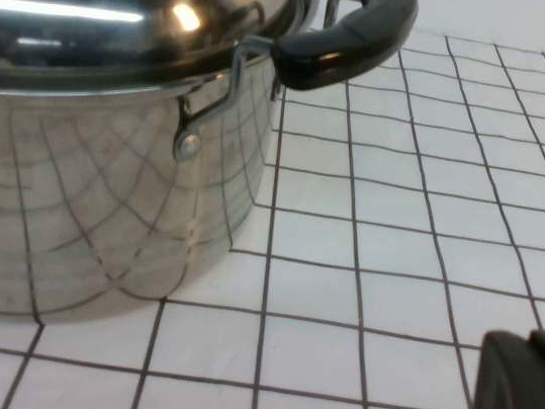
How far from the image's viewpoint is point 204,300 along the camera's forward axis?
29.7cm

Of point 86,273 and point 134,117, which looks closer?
point 134,117

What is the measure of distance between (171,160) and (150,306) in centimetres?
9.2

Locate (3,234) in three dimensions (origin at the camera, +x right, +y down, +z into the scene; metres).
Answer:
(-0.098, 0.011, 0.227)

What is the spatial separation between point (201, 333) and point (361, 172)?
0.545 ft

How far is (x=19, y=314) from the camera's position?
0.27 metres

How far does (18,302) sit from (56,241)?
0.04 metres

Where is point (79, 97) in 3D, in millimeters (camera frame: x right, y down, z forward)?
(-57, -32, 183)

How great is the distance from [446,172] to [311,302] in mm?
160

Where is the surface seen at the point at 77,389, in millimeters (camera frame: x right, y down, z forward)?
(-80, 75, 253)

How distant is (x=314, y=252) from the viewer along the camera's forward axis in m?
0.34

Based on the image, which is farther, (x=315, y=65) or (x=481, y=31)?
(x=481, y=31)

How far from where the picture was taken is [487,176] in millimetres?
417

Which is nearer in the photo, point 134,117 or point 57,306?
point 134,117

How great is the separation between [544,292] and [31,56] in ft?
0.94

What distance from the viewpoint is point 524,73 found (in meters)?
0.55

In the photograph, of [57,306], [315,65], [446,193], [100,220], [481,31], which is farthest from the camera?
[481,31]

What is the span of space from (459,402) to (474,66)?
0.35 meters

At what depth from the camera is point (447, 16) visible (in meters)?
0.57

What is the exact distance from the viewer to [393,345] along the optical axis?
0.30 metres

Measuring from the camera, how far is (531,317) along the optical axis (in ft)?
1.07

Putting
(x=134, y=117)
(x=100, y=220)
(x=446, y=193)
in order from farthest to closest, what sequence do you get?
(x=446, y=193)
(x=100, y=220)
(x=134, y=117)

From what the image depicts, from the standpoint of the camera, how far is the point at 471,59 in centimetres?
54.8
